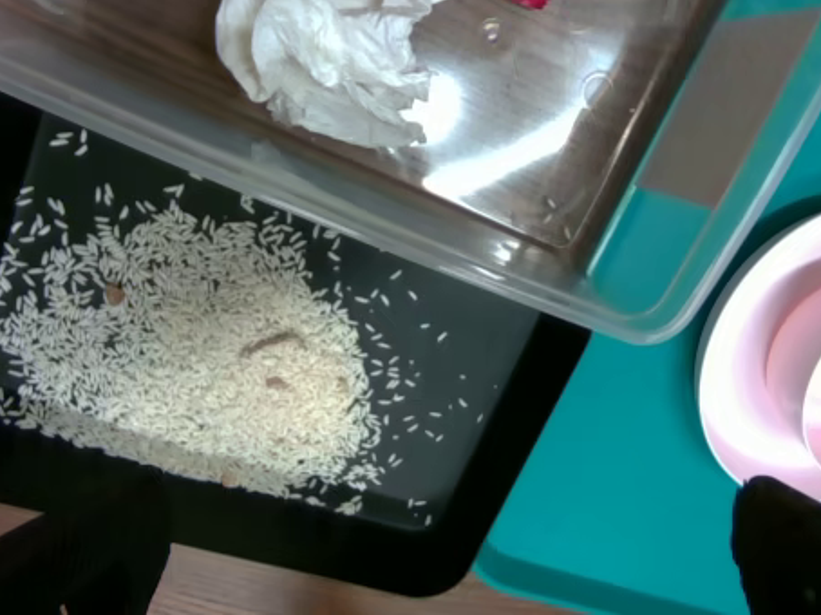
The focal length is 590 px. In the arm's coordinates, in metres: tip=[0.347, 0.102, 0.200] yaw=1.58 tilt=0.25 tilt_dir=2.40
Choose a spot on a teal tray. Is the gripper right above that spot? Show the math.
Teal tray: pixel (612, 527)
Where the gripper would land: (383, 248)
Gap right in the picture ≈ 0.138 m
Gap up in the picture ≈ -0.181 m
Picture right, in the arm's axes = (cos(yaw), sin(yaw)) = (cos(1.58), sin(1.58)) = (-0.009, 1.000)
Picture up, in the arm's axes = (-sin(yaw), cos(yaw)) = (-1.000, -0.009)
Move = gap right × picture right + gap up × picture up = 0.138 × (-0.009, 1.000) + (-0.181) × (-1.000, -0.009) = (0.180, 0.140) m
New position = tip + move = (0.347, 0.102) + (0.180, 0.140) = (0.527, 0.242) m
Distance to move = √(0.180² + 0.140²) = 0.228 m
Lined up (within 0.02 m)? 0.228 ≥ 0.02, so no
